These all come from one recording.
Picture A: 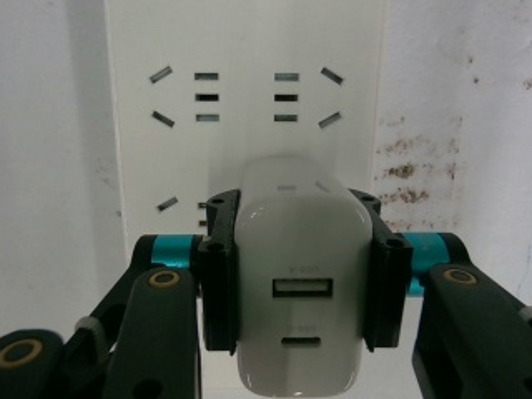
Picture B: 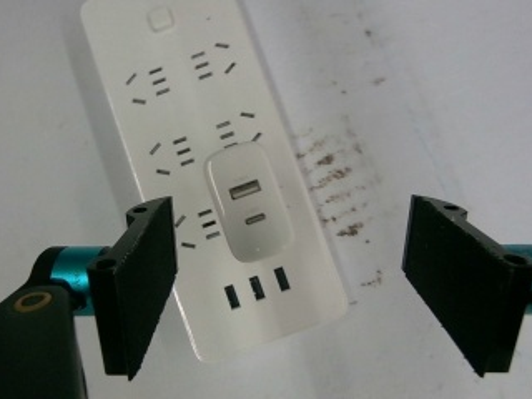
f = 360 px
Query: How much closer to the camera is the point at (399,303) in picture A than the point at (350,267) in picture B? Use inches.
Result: 5.6 in.
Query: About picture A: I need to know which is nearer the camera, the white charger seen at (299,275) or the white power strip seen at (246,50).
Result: The white charger.
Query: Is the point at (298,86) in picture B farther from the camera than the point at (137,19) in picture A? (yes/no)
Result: Yes.
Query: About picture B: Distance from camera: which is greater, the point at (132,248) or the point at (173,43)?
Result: The point at (173,43).
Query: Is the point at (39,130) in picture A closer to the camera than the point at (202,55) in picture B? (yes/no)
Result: Yes.
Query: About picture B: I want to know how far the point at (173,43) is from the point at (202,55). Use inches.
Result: 0.7 in.
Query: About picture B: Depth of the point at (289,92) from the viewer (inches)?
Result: 8.9 in.
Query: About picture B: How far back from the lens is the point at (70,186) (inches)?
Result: 8.8 in.
